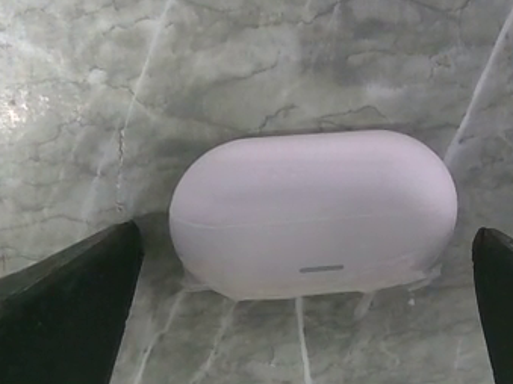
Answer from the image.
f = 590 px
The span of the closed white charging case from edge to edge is 3.7 centimetres.
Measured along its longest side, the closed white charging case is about 6.6 centimetres.
